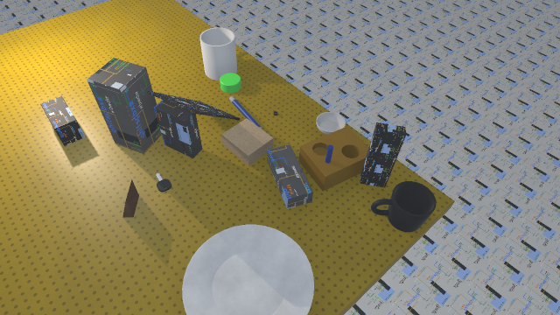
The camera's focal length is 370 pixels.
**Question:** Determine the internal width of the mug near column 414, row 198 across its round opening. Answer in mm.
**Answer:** 66 mm

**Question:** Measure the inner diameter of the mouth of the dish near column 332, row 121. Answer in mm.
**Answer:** 60 mm

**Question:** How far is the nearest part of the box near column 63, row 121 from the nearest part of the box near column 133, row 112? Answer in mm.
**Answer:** 69 mm

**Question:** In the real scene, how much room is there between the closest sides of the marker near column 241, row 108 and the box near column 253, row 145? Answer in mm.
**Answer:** 9 mm

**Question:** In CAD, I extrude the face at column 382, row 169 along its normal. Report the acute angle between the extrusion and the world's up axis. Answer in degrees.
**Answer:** 90°

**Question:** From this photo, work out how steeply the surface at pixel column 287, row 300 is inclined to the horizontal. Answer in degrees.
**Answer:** 21°

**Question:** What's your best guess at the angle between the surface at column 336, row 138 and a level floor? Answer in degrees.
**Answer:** 0°

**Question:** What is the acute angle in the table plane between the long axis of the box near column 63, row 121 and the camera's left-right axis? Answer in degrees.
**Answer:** 52°

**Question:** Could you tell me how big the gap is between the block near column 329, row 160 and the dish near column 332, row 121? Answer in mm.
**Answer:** 16 mm

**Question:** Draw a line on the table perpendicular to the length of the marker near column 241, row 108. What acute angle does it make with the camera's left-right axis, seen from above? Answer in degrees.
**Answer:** 36°

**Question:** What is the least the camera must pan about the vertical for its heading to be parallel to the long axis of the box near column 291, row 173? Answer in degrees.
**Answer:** 21°

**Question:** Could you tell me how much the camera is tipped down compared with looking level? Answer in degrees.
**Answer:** 49°

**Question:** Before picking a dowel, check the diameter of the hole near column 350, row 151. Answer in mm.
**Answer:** 35 mm

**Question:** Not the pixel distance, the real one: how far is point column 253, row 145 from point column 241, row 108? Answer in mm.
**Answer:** 136 mm

